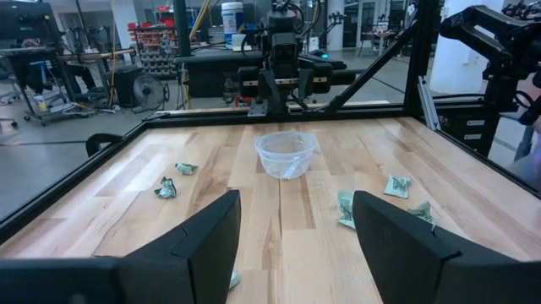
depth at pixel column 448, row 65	121.5 inches
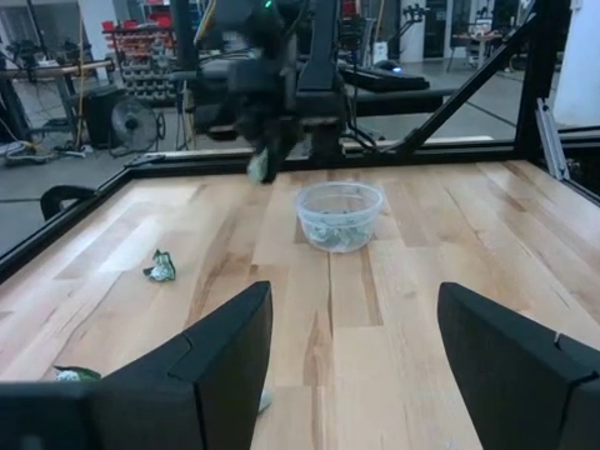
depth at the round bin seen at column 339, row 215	17.3 inches
